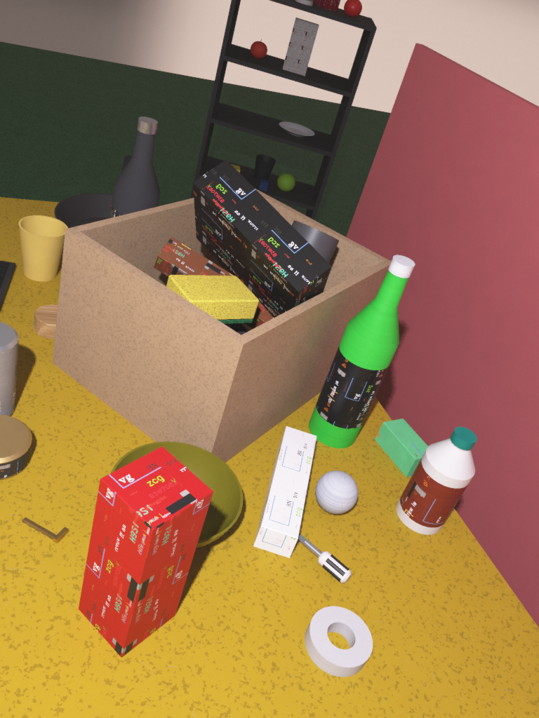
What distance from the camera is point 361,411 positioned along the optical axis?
961 mm

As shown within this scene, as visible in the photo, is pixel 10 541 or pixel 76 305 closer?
pixel 10 541

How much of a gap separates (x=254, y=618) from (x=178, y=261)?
49.7cm

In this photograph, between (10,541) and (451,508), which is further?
(451,508)

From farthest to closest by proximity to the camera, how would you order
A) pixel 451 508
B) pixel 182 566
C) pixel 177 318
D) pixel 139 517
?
pixel 451 508, pixel 177 318, pixel 182 566, pixel 139 517

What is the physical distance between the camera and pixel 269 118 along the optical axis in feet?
9.659

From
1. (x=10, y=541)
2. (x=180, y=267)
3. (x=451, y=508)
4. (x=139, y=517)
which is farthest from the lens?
(x=180, y=267)

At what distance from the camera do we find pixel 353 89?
2628 millimetres

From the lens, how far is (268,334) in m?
0.797

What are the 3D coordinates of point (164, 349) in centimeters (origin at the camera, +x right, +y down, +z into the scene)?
(-13.1, -1.2, 83.3)

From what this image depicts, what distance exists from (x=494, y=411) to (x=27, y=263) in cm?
89.6

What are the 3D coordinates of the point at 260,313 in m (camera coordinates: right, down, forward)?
(-0.014, -0.067, 0.971)

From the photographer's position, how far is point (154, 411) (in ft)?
2.909

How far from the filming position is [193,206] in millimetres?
1041

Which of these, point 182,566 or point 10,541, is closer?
point 182,566

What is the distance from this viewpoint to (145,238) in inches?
38.81

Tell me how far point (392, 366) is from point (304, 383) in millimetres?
612

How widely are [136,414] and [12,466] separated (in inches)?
7.17

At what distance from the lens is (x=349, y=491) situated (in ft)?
2.807

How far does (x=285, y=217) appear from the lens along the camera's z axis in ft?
3.688

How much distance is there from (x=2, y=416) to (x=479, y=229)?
0.947 meters

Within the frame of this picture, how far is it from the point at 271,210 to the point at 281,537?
16.45 inches

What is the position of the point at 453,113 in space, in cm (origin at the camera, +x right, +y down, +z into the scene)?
(38.0, -50.8, 137.3)
